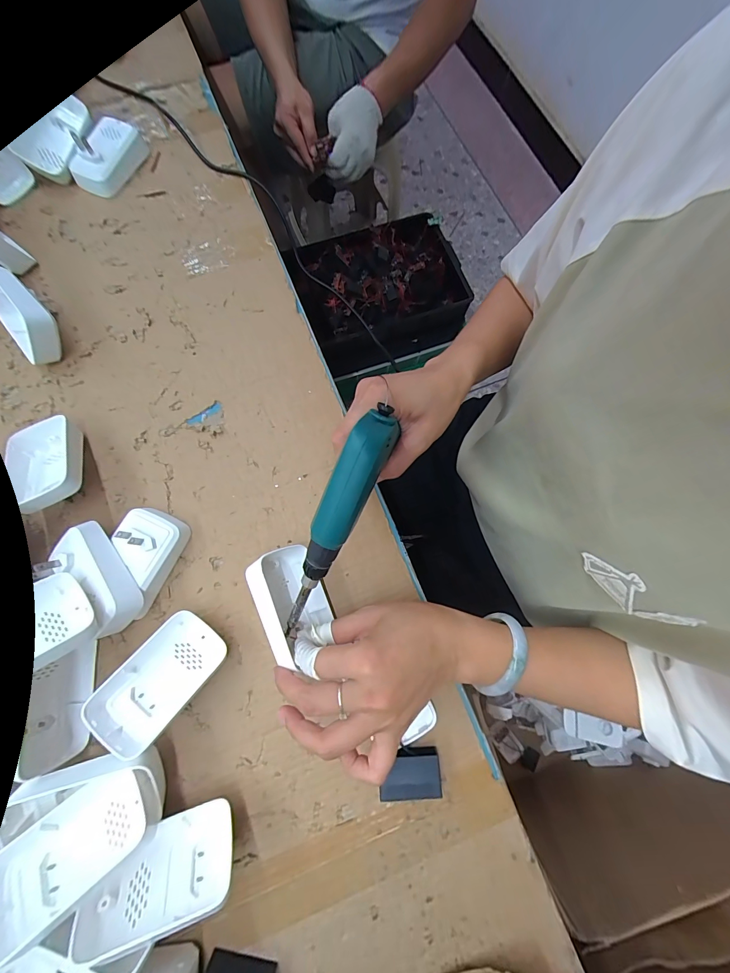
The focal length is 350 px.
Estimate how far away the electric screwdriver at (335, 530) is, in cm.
24.9
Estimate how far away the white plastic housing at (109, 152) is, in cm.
42.5
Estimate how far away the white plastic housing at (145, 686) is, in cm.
28.8
